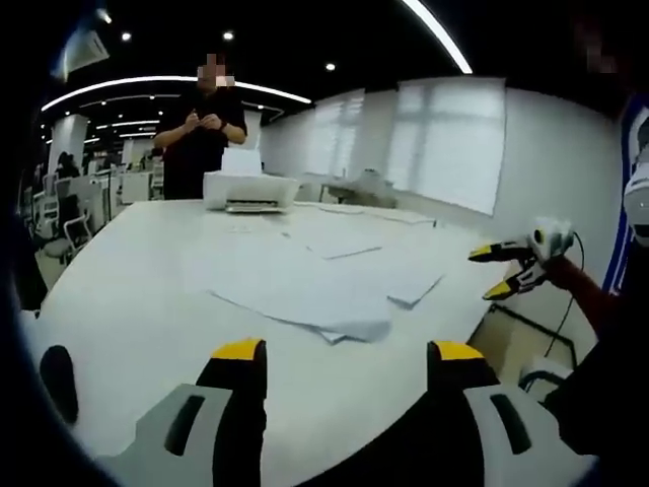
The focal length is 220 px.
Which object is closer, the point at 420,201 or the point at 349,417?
the point at 349,417

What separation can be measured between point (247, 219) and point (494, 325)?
6.984 ft

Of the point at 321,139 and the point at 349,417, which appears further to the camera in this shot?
the point at 321,139

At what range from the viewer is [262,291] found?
308 mm

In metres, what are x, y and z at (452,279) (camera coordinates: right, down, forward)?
(0.288, 0.092, 0.499)

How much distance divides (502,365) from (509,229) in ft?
4.631

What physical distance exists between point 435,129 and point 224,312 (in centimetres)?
292.6

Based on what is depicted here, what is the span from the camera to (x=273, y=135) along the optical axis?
5445mm

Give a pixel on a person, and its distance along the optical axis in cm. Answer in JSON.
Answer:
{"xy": [200, 132], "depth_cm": 79.9}

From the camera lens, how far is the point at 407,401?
16.4 centimetres

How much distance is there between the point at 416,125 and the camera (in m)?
2.480

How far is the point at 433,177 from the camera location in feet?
7.883

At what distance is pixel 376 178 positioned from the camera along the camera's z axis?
8.438 ft

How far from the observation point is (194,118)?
691mm

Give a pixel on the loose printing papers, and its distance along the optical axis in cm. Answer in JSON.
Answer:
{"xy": [315, 294], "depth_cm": 33.4}

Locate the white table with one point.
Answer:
(131, 303)

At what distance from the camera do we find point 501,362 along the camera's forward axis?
3.498ft

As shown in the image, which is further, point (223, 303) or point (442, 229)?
point (442, 229)

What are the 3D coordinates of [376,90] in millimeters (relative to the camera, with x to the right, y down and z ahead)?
(580, -2557, 2881)
